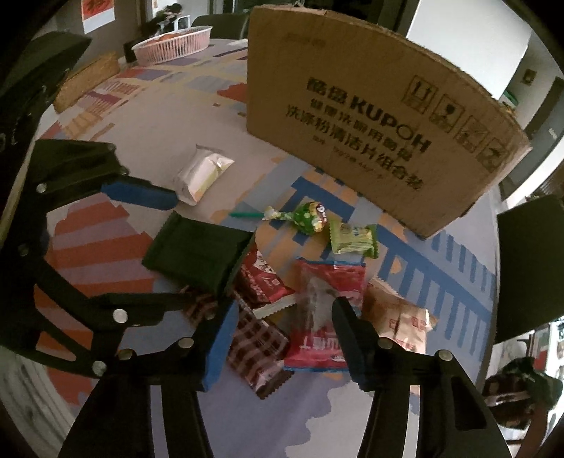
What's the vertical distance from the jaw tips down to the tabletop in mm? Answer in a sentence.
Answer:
I'd estimate 22 millimeters.
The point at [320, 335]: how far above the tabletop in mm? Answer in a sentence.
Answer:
It's 19 millimeters up.
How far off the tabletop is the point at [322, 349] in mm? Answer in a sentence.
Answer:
It's 18 millimeters up.
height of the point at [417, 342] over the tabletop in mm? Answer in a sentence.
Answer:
It's 43 millimeters up.
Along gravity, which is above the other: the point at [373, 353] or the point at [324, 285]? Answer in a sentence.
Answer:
The point at [373, 353] is higher.
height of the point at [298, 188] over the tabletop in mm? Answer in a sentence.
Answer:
It's 0 millimeters up.
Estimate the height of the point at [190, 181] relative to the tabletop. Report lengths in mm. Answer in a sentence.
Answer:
Its height is 23 millimeters.
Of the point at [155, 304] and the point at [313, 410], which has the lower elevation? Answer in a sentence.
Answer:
It's the point at [313, 410].
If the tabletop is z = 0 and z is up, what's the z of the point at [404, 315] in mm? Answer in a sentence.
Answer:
Its height is 40 millimeters.
